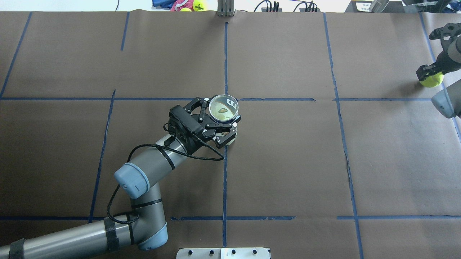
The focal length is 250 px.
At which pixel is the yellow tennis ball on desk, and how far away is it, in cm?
(198, 5), 112.3 cm
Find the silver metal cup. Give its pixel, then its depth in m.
(377, 6), 1.075 m
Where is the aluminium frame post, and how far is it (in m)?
(225, 8), 0.994 m
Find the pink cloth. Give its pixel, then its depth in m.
(189, 4), 1.148 m
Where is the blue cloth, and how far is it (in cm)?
(169, 3), 116.7 cm
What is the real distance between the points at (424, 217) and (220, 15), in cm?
99.6
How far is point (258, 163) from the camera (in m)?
0.818
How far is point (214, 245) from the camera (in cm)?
72.8
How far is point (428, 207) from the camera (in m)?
0.772
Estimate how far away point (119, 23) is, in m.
1.017
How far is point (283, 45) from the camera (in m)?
0.982
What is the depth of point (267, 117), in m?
0.872
